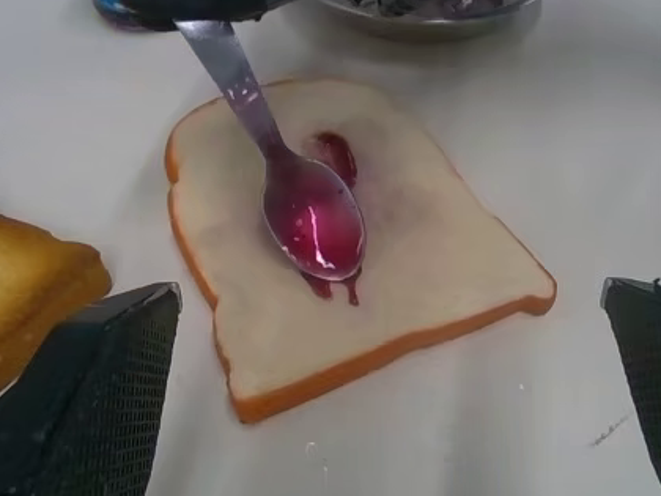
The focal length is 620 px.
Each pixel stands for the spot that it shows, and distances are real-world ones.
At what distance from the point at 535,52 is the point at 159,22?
0.197 metres

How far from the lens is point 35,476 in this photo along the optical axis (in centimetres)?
5.8

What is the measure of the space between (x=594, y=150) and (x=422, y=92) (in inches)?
3.05

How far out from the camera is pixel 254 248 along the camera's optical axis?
210 mm

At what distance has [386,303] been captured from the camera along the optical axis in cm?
19.7

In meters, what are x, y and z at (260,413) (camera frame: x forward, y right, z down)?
(0.176, -0.020, 0.047)

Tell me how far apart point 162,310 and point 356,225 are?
11.1 cm

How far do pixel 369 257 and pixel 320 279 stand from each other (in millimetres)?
19

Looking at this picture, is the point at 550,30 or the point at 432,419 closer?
the point at 432,419

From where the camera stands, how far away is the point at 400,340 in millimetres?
189

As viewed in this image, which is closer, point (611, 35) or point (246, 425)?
point (246, 425)

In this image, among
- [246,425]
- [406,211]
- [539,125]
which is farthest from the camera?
[539,125]

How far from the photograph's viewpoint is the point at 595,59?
0.296 meters

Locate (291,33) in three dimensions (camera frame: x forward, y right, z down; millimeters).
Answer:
(307, -19, -105)

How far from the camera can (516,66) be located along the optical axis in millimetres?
291

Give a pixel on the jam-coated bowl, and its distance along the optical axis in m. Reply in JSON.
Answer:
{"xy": [310, 216], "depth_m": 0.195}

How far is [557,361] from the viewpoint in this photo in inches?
7.53

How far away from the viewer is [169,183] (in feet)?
0.790
